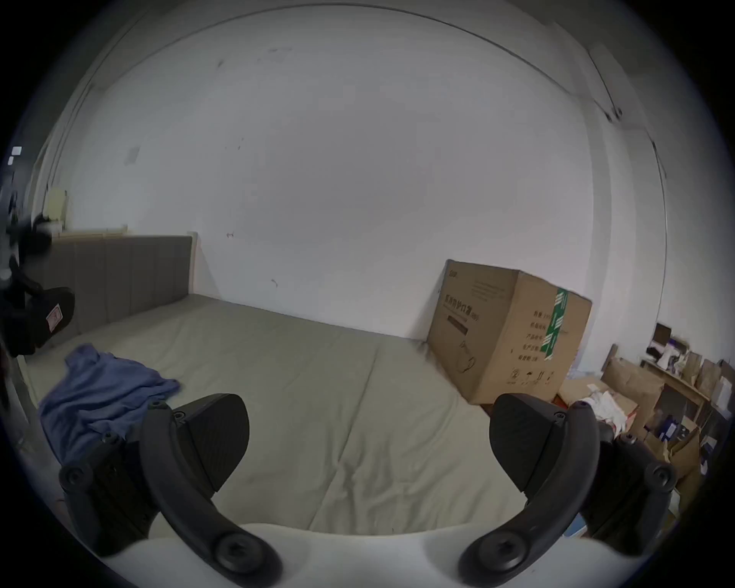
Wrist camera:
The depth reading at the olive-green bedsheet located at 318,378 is 651 millimetres.
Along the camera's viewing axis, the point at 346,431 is 454 millimetres out.
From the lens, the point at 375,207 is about 1084 millimetres away.
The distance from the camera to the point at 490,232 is 1131 millimetres.
